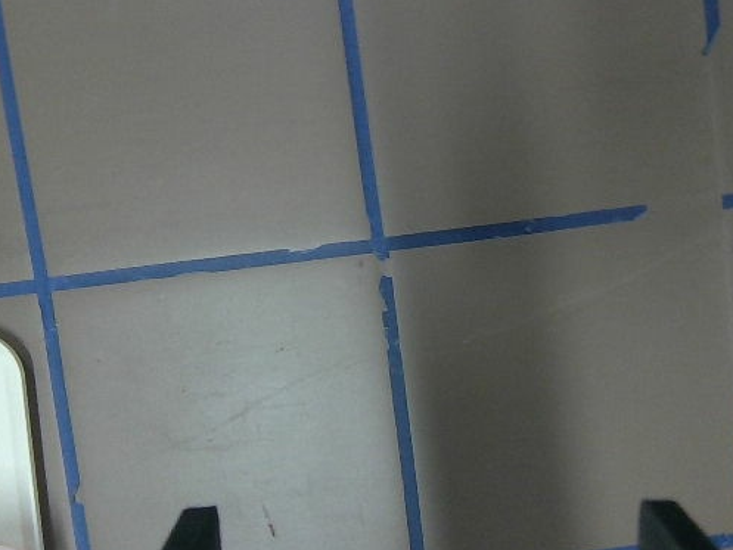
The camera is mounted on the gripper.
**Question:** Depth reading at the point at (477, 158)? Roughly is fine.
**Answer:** 47 centimetres

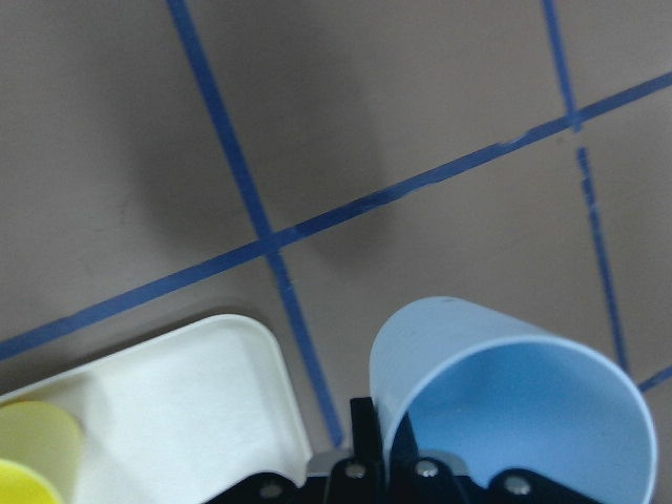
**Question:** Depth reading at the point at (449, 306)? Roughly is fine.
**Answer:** 19 centimetres

